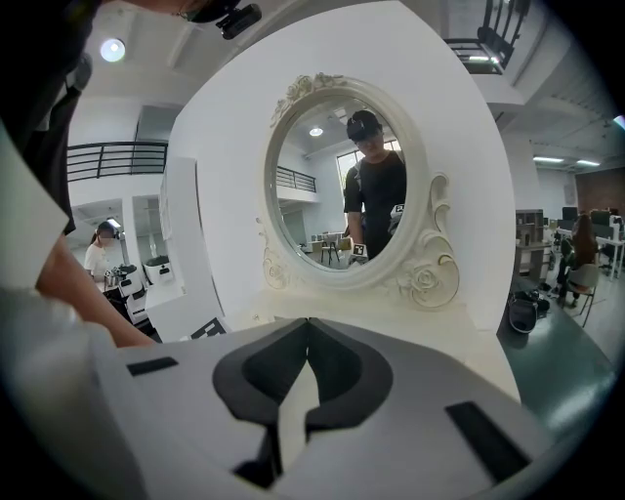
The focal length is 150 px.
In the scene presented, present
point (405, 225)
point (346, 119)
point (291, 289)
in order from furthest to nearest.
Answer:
point (291, 289) > point (346, 119) > point (405, 225)

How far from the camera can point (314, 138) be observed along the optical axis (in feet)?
1.401

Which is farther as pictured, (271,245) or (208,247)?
(208,247)

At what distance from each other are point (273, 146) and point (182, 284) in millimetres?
1223

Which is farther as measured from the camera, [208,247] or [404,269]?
[208,247]

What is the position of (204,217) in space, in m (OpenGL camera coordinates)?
(-0.863, 0.236, -1.017)

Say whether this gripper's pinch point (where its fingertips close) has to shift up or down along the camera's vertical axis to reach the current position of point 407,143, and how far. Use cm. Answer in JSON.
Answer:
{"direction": "up", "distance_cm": 28.6}

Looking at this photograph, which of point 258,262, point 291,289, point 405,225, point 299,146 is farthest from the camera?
point 258,262

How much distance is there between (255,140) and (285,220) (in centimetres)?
38.1

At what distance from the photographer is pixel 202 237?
109.8 cm

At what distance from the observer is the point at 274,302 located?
0.526m

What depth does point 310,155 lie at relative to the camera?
1.488ft

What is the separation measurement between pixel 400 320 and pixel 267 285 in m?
0.536

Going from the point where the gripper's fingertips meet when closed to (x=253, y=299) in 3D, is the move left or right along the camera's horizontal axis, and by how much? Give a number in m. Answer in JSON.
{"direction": "left", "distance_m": 0.239}

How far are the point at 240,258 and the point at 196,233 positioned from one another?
0.687m

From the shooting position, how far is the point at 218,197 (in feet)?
2.643

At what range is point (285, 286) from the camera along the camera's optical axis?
574 millimetres

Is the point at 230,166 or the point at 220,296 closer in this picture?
the point at 230,166

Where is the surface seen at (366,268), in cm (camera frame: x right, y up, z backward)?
(14.6, -5.7, -38.0)

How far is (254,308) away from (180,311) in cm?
98.2

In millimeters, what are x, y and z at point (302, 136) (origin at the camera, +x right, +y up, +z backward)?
(-35, 386, -444)

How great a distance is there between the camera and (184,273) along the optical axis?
962 millimetres

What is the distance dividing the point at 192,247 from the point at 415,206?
1.435 m

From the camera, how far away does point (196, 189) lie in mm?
1041

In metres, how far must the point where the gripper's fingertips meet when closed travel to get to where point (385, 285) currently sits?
0.324

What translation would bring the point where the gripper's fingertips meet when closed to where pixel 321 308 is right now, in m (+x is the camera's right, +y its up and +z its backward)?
(0.037, -0.141, -0.338)

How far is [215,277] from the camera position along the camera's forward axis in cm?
110.9
